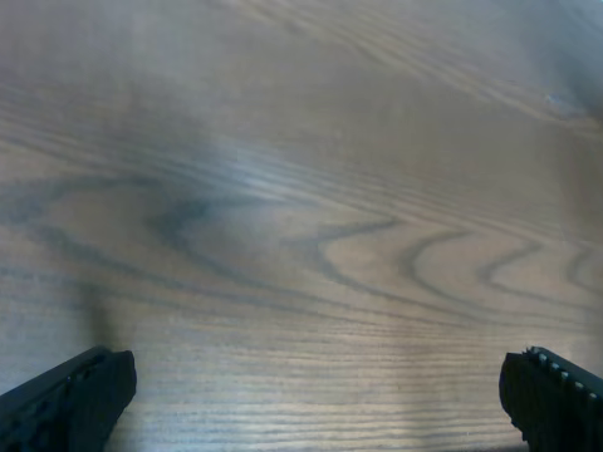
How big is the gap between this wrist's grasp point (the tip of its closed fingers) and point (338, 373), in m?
0.230

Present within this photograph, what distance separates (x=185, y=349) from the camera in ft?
0.896

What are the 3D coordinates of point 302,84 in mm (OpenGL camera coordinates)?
(1, 132, -382)

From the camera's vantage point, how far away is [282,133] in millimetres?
356

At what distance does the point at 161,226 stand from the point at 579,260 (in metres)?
0.468

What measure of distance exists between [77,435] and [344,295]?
26.2cm

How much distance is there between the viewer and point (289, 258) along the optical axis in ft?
1.058

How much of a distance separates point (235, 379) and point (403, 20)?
43.0 centimetres

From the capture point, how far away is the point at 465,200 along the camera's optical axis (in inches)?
16.62

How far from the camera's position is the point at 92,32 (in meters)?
0.316

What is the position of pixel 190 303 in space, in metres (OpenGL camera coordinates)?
(-0.076, -0.053, -0.283)

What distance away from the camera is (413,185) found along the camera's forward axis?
1.308 ft

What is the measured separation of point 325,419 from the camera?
0.295 metres

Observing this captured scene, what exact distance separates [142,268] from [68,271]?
0.043m

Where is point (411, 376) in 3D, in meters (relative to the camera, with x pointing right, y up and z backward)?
(0.091, -0.124, -0.333)

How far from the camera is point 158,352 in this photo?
10.50 inches

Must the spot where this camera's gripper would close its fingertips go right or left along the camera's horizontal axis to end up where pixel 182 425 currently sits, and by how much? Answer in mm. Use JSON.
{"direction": "left", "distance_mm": 78}

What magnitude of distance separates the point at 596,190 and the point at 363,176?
373 mm

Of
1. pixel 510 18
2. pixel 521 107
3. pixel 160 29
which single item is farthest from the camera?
pixel 510 18

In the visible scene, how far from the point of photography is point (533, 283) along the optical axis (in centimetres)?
42.5

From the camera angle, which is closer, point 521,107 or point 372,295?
point 372,295

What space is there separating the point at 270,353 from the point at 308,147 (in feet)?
0.581

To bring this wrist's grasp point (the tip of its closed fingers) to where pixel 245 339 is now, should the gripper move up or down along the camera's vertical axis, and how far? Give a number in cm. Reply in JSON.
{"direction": "down", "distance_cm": 4.6}

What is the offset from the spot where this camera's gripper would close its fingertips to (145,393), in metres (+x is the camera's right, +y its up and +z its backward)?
(-0.100, -0.070, -0.161)

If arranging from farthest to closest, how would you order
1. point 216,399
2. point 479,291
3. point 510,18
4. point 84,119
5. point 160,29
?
point 510,18
point 479,291
point 160,29
point 84,119
point 216,399

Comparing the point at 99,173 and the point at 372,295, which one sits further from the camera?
the point at 372,295
